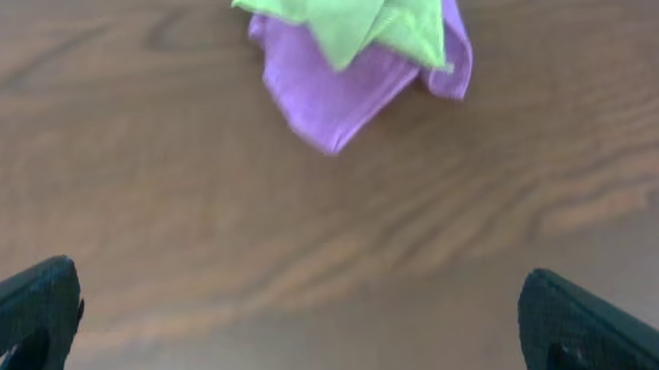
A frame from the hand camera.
how much distance between gripper fingers and the purple cloth near (327,100)
[cm] Leave out the unit.
28.7

